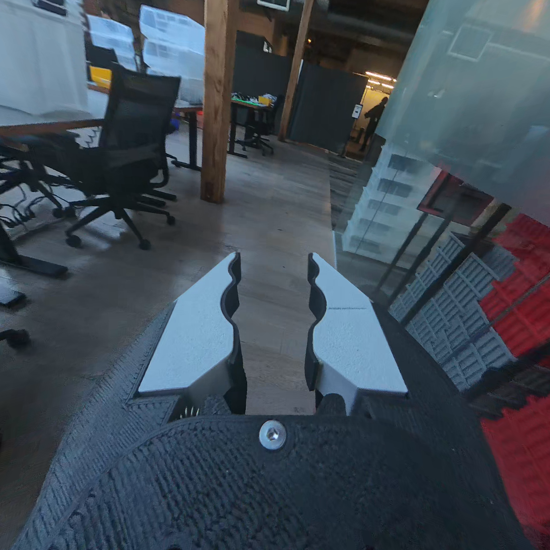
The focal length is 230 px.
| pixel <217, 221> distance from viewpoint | 2.09 m |
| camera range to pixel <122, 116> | 1.09 m |
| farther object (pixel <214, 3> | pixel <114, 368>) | Pixel <214, 3> |
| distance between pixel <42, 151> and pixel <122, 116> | 0.48 m |
